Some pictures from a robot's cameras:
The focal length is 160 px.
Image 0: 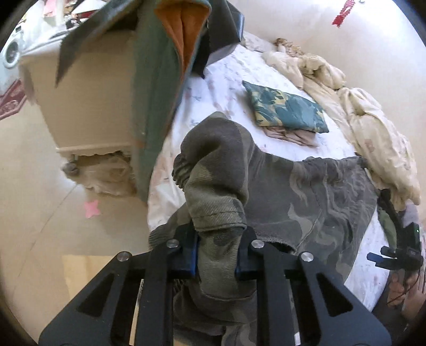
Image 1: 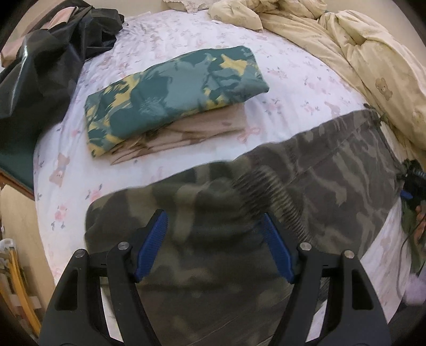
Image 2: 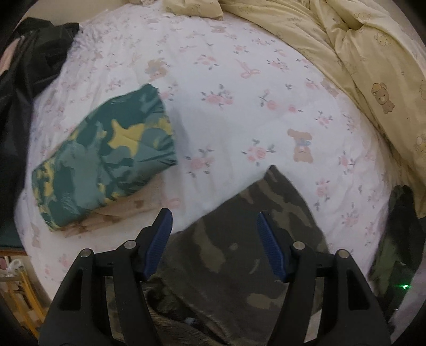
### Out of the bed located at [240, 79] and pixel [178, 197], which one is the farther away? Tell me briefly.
The bed located at [240, 79] is further.

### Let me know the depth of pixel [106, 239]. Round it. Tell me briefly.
Roughly 8 in from the viewpoint.

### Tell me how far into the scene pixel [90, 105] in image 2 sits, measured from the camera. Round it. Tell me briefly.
Somewhere near 10 in.

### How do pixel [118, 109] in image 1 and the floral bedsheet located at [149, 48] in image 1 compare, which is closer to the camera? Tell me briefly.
Pixel [118, 109] in image 1 is closer.

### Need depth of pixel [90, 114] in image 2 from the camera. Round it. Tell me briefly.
It's roughly 7 in from the lens.

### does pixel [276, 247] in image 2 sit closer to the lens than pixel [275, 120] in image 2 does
Yes.

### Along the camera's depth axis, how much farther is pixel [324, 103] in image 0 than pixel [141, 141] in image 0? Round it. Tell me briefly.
The gap is 18 in.

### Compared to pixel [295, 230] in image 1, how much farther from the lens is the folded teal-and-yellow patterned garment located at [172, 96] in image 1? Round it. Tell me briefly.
By about 3 in.

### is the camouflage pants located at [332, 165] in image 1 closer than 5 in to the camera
No.

